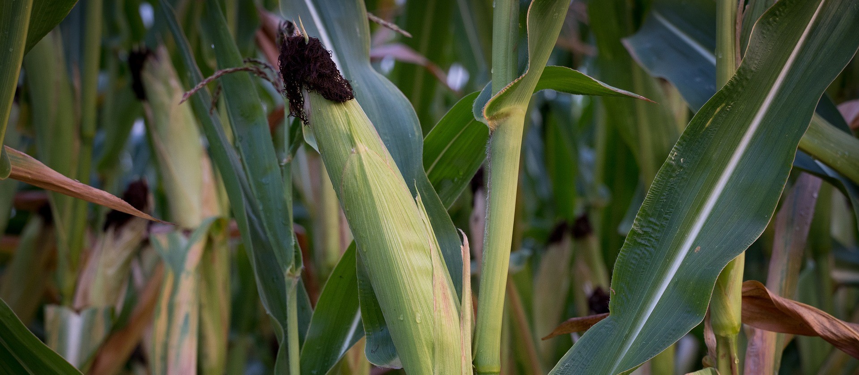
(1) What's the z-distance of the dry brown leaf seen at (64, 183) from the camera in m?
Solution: roughly 0.49 m
